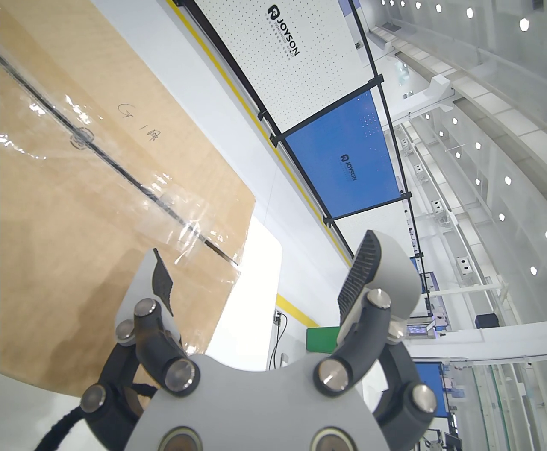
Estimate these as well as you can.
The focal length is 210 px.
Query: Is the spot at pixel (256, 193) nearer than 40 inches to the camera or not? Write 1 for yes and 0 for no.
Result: 0
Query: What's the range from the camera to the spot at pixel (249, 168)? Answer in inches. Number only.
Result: 71
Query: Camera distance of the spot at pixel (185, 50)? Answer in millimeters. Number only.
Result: 1496
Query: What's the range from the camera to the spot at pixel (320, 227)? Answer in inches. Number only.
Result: 116
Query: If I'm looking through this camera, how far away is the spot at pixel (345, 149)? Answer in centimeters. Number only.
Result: 228
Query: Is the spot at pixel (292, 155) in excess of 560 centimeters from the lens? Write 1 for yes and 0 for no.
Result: 0
